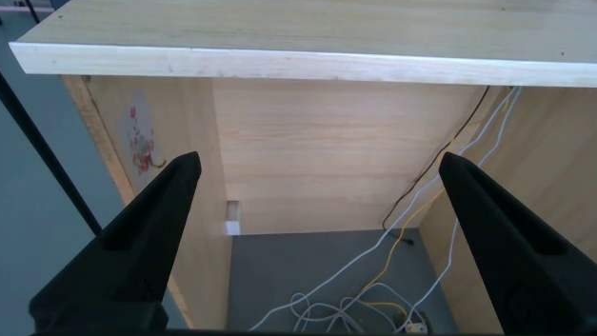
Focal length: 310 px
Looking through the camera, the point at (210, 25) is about 0.215 m away.
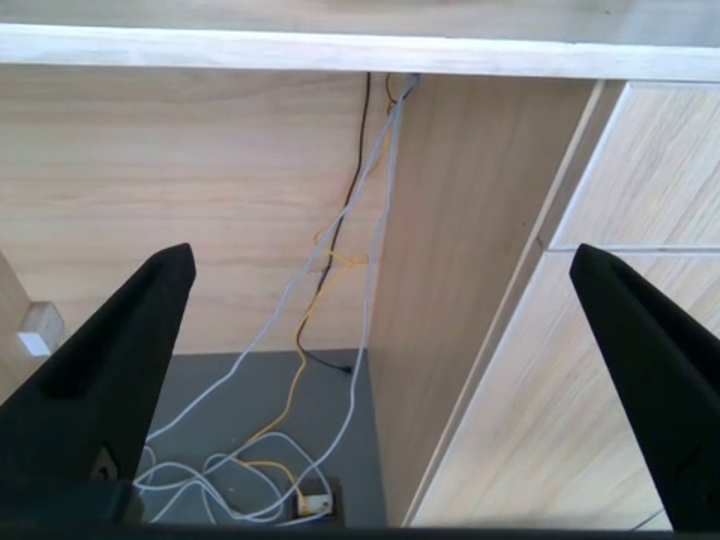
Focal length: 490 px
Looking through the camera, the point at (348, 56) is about 0.268 m away.
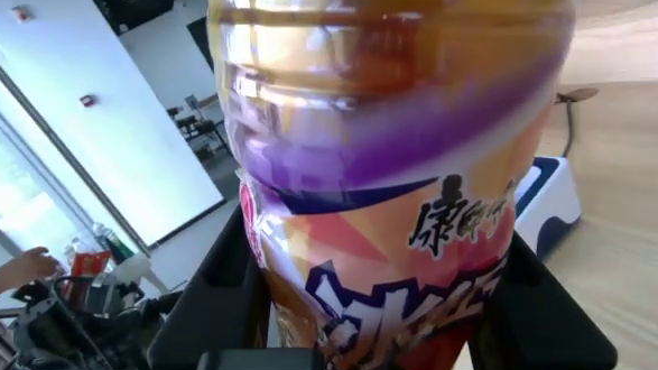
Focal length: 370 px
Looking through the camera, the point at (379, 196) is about 0.061 m away.
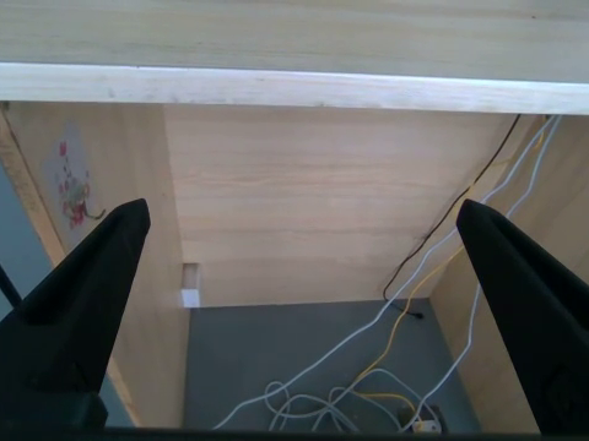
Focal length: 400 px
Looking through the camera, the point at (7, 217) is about 1.390 m away.
